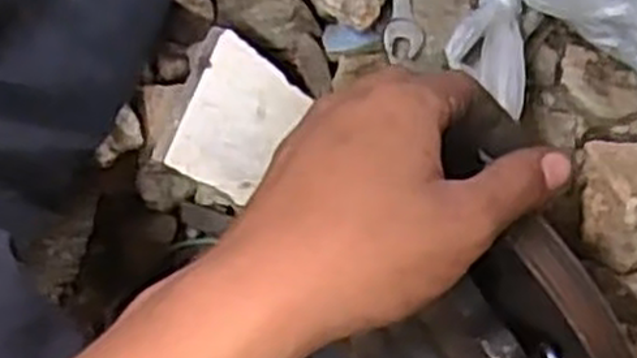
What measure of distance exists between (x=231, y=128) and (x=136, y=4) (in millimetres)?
72

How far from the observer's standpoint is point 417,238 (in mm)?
300

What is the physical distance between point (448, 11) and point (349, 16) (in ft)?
0.16

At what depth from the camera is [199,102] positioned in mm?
422

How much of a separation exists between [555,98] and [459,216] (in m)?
0.19

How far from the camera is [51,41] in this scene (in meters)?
0.38

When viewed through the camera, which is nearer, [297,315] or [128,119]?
[297,315]

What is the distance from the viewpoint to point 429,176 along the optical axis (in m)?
0.31

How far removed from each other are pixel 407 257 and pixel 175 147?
153 mm

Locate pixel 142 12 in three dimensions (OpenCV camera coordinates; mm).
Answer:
(-67, -64, 389)

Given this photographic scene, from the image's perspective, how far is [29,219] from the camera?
404 millimetres

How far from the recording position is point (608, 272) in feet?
1.49

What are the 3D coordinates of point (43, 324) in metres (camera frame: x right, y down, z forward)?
(-0.089, 0.047, 0.327)

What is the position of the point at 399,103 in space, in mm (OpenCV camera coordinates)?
(27, -25, 328)

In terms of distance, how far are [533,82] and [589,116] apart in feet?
0.11

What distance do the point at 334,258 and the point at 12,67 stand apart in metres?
0.16

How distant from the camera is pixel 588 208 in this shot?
0.46 meters

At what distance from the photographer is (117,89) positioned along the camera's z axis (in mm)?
399

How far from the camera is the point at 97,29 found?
0.39 m
